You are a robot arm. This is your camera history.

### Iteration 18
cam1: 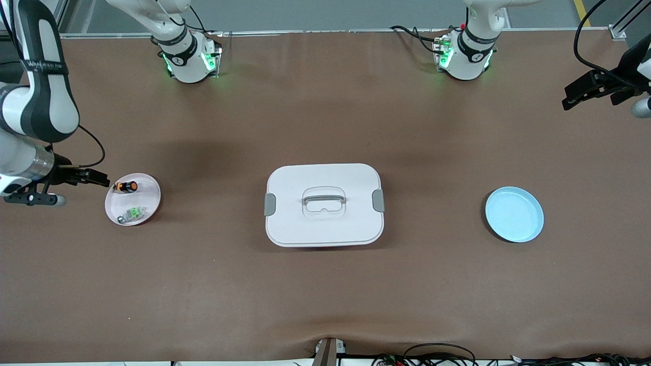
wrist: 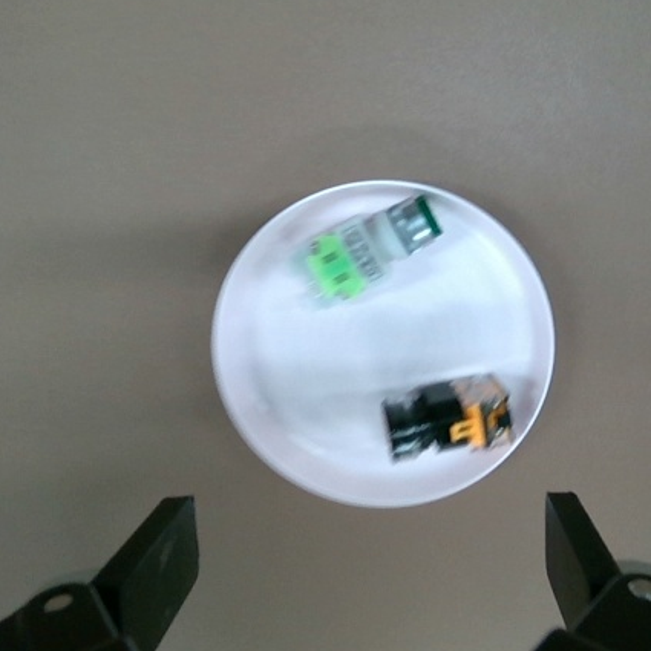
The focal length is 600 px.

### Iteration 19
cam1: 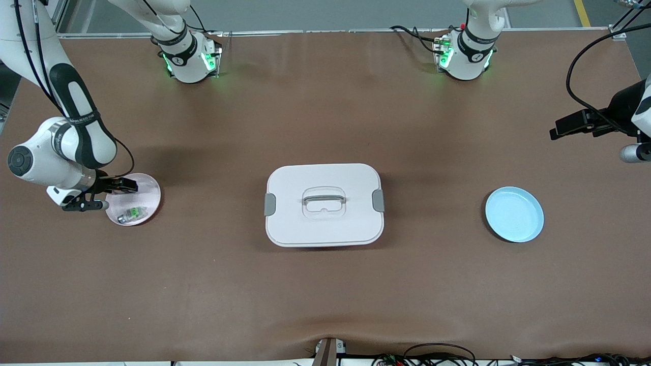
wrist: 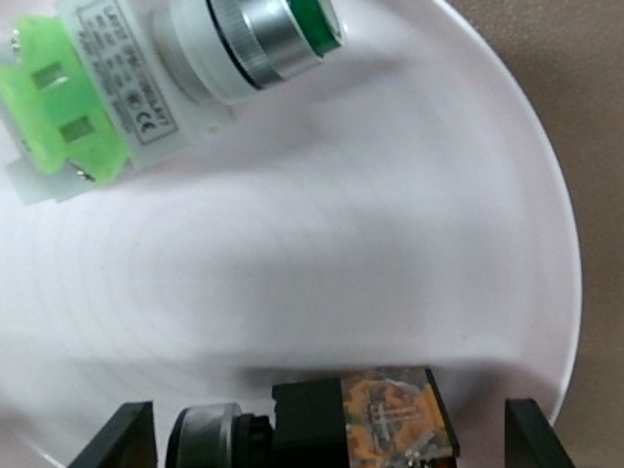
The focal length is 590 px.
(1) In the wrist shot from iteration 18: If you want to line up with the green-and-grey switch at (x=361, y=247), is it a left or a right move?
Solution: left
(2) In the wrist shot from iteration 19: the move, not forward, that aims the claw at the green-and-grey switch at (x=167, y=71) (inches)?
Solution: 1.2 inches to the left / 3.5 inches up
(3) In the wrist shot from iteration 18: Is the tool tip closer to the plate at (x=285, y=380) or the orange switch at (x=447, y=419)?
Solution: the orange switch
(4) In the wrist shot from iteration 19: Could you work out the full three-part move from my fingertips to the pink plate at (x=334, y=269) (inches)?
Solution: 0.1 inches to the right / 1.6 inches up / 0.1 inches back
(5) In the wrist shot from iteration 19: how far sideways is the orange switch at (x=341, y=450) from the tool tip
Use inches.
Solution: 0.2 inches to the right
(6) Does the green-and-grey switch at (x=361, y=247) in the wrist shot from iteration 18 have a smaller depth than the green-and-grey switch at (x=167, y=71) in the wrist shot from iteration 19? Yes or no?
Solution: no
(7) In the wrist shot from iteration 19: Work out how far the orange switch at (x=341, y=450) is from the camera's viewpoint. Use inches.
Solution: roughly 5.4 inches
